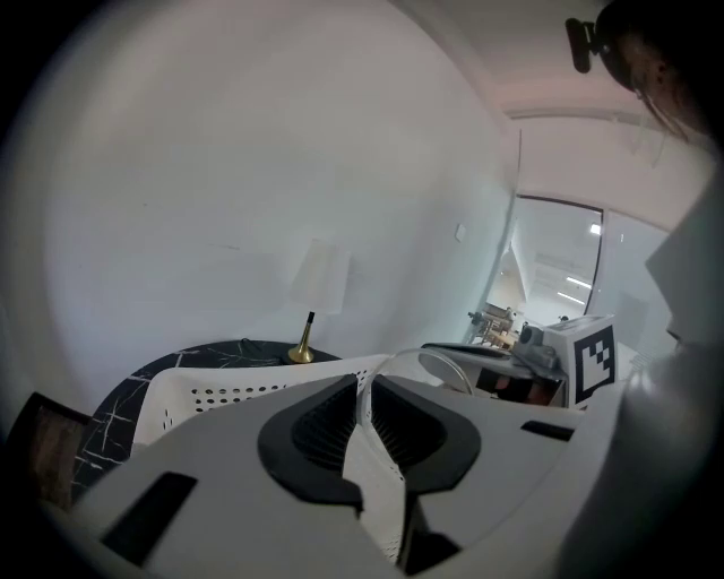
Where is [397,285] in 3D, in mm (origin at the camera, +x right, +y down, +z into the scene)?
(167, -22, 793)

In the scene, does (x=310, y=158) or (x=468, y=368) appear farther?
(x=310, y=158)

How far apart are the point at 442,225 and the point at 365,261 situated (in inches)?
19.92

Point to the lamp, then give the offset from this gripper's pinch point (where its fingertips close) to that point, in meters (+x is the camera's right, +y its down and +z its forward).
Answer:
(320, 276), offset (-0.114, -0.089, 0.319)

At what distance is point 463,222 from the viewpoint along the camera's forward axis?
36.34 inches

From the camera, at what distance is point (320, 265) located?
1.382 ft

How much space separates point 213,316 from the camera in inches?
16.80

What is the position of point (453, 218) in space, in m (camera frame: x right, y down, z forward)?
(0.515, -0.406, 0.860)

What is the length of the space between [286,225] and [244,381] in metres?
0.43

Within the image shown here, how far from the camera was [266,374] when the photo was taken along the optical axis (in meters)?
0.18

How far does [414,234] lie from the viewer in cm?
74.3

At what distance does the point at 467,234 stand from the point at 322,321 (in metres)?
1.04

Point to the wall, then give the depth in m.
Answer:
(226, 169), 0.324 m

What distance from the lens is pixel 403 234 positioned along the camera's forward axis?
2.320ft

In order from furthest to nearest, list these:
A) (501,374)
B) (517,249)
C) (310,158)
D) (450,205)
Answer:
1. (517,249)
2. (450,205)
3. (310,158)
4. (501,374)

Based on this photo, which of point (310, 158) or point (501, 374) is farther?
point (310, 158)

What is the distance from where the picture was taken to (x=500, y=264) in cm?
134.8

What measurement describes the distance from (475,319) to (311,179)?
3.332 feet

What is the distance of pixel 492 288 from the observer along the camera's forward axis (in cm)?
139.9
